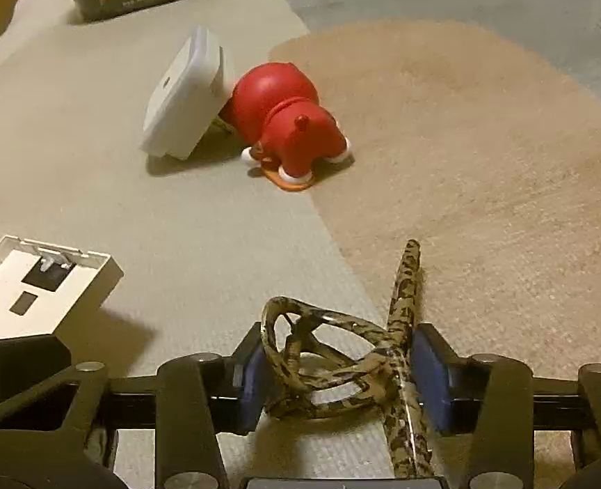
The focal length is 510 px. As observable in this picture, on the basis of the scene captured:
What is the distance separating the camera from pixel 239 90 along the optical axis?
0.828ft

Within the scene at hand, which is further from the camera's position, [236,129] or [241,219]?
[236,129]

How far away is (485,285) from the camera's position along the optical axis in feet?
0.613

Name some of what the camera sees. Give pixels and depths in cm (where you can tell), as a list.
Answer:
- tan mat (519,175): 22.8 cm
- leopard-print hair band (338,359)

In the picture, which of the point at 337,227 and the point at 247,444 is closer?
the point at 247,444

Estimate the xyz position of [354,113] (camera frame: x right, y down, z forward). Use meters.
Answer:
(0.030, -0.073, 0.286)

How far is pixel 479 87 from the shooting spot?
0.950 ft

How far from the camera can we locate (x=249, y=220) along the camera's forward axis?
233 millimetres

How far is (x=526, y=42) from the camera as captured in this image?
0.330 metres

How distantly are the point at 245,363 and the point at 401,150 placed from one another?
0.176 metres

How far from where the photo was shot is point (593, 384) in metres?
0.078

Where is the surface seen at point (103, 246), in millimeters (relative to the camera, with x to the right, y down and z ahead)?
(-93, 2, 235)

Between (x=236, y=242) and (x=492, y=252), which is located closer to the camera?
(x=492, y=252)

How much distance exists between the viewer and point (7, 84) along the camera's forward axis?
0.426 metres

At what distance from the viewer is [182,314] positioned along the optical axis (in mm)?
200

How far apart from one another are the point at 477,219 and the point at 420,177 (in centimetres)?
3.8

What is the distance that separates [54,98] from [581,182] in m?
0.376

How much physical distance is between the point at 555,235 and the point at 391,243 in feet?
0.228
